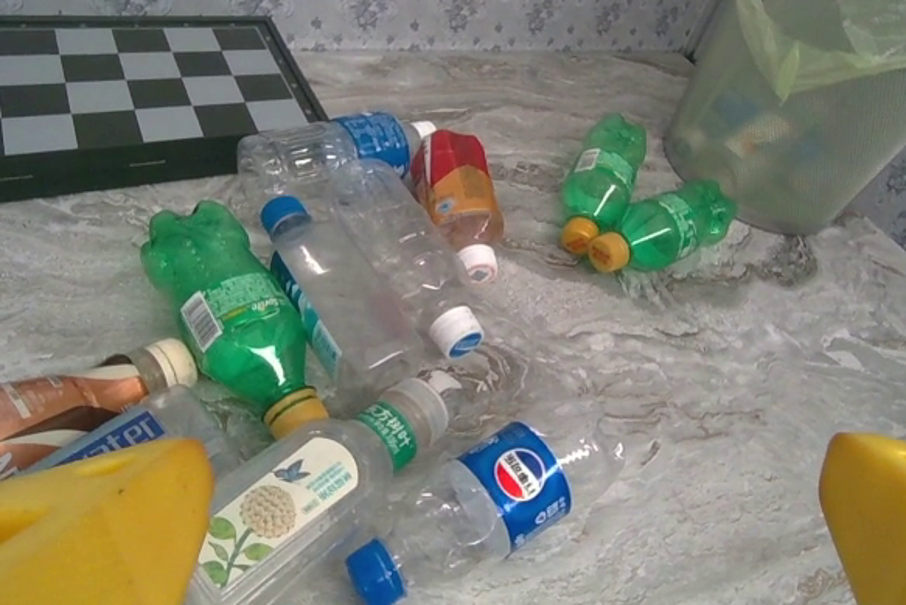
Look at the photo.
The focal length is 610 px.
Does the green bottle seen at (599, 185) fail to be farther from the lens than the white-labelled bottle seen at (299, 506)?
No.
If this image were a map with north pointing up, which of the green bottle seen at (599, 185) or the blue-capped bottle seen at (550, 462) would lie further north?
The green bottle.
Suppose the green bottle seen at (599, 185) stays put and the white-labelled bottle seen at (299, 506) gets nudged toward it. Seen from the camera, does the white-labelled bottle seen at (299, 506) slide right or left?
Right.
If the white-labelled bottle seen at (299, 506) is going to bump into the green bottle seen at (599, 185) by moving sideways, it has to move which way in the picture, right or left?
Right.
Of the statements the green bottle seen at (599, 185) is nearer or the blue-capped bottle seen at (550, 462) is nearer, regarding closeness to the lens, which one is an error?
The green bottle is nearer.
